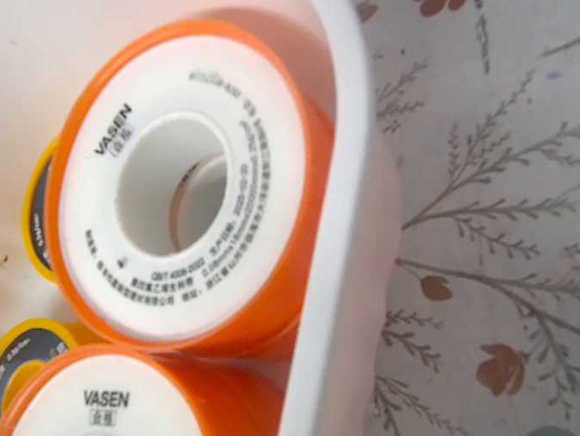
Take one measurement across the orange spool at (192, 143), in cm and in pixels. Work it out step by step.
Actual size ≈ 7.0 cm
Endpoints: (154, 350), (216, 22)
Size in the image = √((216 - 154)² + (350 - 22)²) = 334 px
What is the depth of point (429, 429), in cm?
14.5
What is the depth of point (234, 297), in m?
0.12
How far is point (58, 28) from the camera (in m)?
0.17
